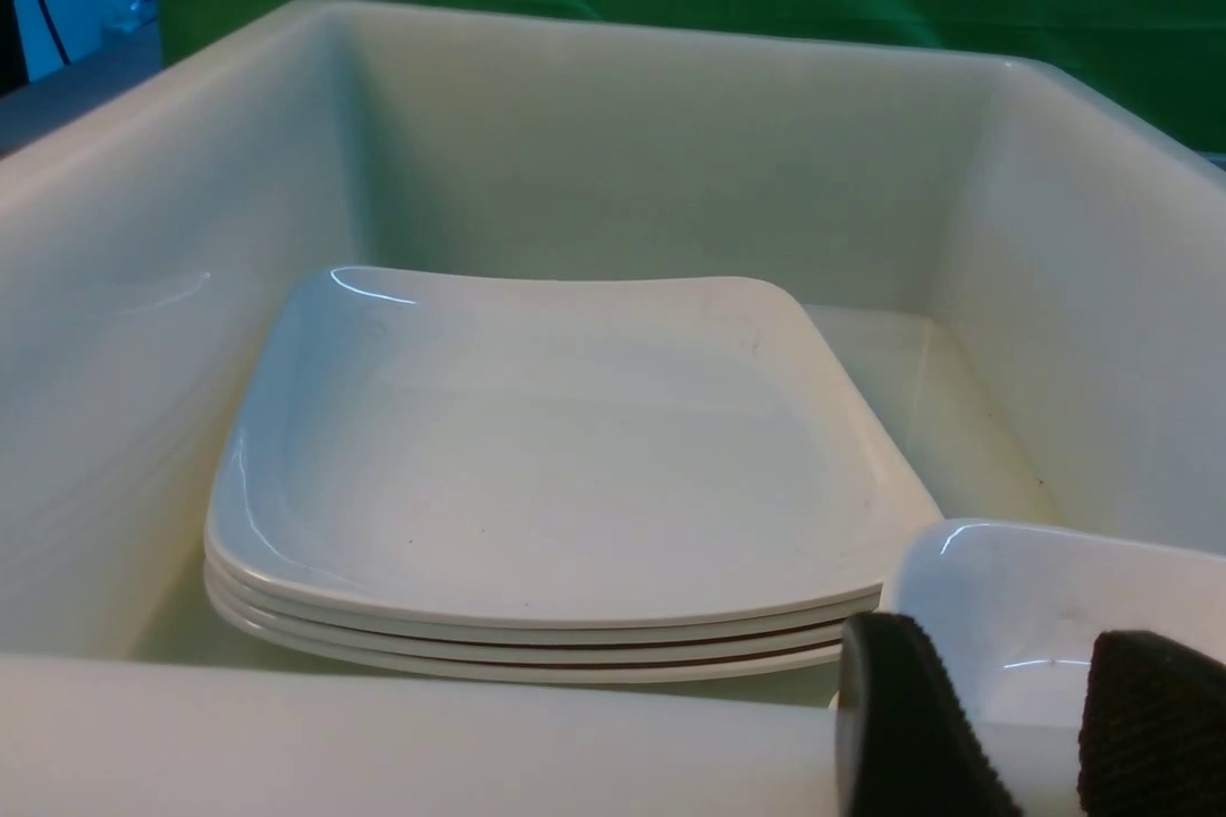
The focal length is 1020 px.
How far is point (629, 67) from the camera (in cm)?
52.1
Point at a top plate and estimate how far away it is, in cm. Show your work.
Location: (536, 452)
Edges: (228, 441), (902, 460)
Apparent size = √((902 - 228)² + (460 - 441)²) = 674 px
True size ≈ 23.3 cm
Distance = focal length · true size / apparent size = 1020 · 23.3 / 674 = 35.3 cm
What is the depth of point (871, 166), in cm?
54.8
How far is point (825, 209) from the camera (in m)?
0.559
